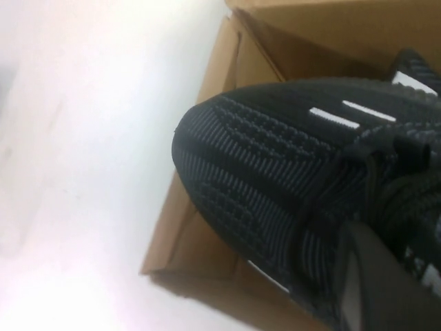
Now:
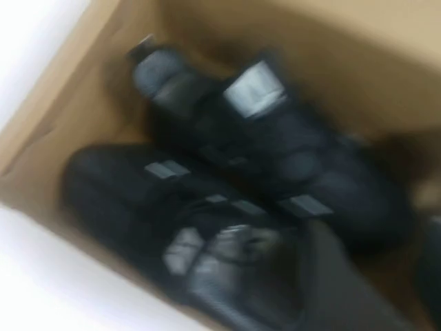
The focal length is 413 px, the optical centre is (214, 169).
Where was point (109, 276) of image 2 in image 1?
out of view
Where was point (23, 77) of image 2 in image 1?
[156, 157]
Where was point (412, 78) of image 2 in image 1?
out of view
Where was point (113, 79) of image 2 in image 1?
hidden
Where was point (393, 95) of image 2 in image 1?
out of view
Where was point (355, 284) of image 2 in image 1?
on the gripper
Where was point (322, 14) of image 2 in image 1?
out of view
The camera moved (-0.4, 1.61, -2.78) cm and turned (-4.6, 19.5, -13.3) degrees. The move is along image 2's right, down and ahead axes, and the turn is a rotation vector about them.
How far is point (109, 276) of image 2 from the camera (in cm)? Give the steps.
Same point in image 1: out of view, so can't triangulate
Estimated depth ≈ 39.3 cm
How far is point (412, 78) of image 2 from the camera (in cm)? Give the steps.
Same point in image 1: out of view, so can't triangulate
Estimated depth ≈ 29.2 cm
